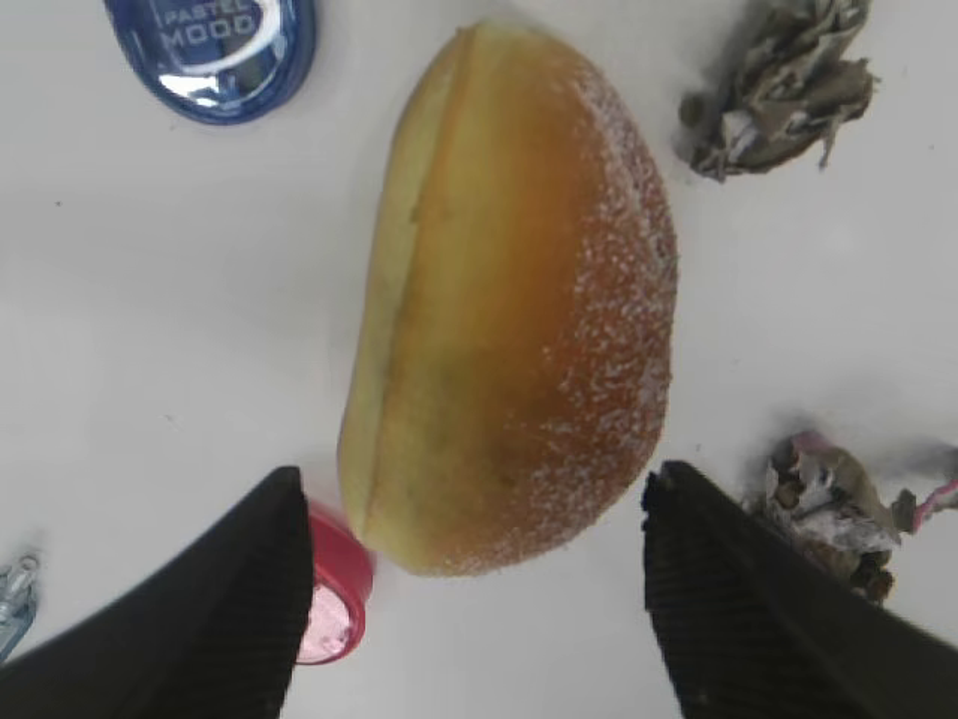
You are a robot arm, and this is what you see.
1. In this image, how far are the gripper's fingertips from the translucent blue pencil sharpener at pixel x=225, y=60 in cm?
9.4 centimetres
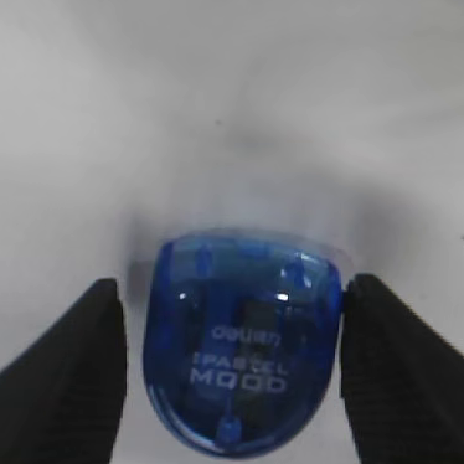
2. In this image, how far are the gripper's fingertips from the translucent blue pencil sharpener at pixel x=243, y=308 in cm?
0.7 centimetres
